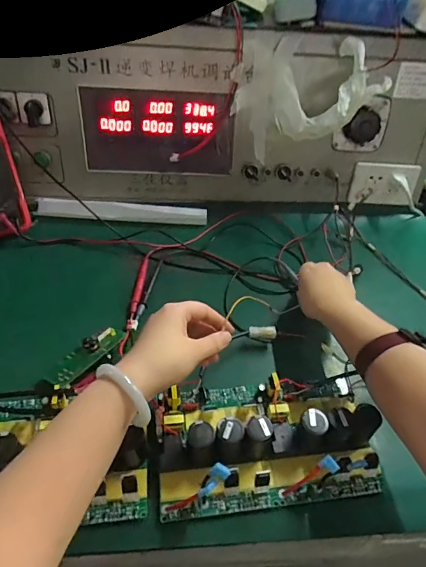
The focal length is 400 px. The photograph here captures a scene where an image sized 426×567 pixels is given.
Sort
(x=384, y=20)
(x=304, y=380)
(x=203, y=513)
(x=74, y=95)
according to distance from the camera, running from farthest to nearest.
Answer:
(x=74, y=95) → (x=384, y=20) → (x=304, y=380) → (x=203, y=513)

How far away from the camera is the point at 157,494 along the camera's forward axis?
1.362ft

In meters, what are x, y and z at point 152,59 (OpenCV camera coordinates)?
(-0.094, -0.346, 0.618)

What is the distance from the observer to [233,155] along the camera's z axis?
0.70 metres

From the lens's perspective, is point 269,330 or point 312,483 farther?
point 269,330

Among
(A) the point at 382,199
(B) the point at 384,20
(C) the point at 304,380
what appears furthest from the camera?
(A) the point at 382,199

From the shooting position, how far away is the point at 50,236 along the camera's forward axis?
0.66 m

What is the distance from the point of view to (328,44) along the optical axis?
0.60m

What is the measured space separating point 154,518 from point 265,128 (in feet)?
1.92

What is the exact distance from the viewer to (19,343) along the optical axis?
0.54 m

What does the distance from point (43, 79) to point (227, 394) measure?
0.55 m

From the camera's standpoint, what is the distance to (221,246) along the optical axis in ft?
2.30

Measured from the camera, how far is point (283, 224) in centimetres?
72.6

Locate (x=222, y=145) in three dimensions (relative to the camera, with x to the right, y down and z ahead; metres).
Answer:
(0.017, -0.237, 0.687)

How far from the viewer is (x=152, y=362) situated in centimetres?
34.6

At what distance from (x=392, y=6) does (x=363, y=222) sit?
0.34 meters

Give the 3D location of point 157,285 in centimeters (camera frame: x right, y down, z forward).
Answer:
(-8.5, 0.2, 61.1)

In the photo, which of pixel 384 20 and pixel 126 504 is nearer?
pixel 126 504

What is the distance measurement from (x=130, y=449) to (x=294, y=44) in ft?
1.97

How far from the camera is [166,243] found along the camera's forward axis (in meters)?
0.68

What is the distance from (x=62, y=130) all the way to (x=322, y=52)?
0.43 meters

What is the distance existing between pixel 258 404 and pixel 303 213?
0.41 metres

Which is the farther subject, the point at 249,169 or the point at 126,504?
the point at 249,169
